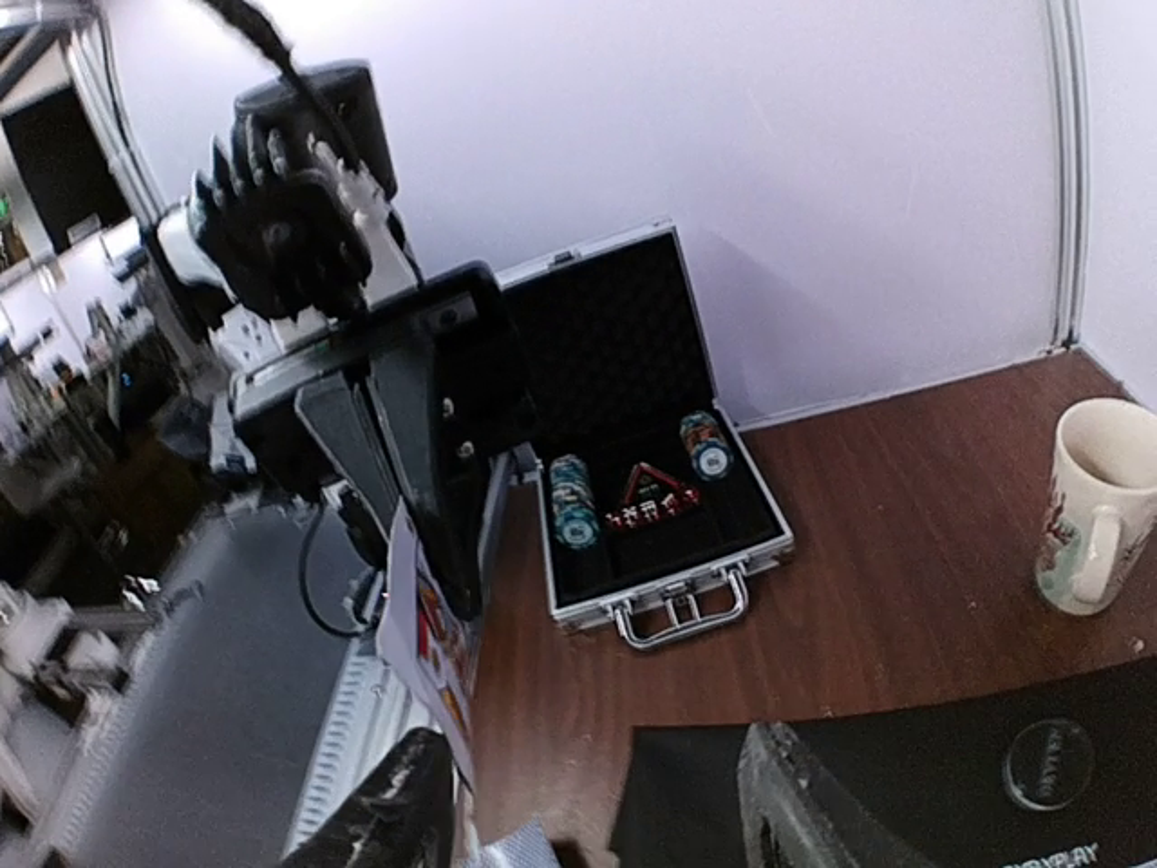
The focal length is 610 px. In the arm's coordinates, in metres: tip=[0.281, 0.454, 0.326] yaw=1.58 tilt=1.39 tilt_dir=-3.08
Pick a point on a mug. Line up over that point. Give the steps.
Mug: at (1103, 507)
Going straight down, the gripper lands: below the image
Gap right in the image ≈ 0.270 m
Gap up in the image ≈ 0.155 m
Image right, in the arm's axes = (cos(yaw), sin(yaw)) = (cos(1.58), sin(1.58)) = (-0.009, 1.000)
Image up, in the arm's axes = (-sin(yaw), cos(yaw)) = (-1.000, -0.009)
Move = gap right × image right + gap up × image up = 0.270 × (-0.009, 1.000) + 0.155 × (-1.000, -0.009) = (-0.157, 0.269) m
Target = tip + move = (0.281, 0.454) + (-0.157, 0.269) = (0.124, 0.723) m
Distance to move = √((-0.157)² + 0.269²) = 0.311 m
Lined up to begin with (within 0.02 m)? 0.311 ≥ 0.02, so no
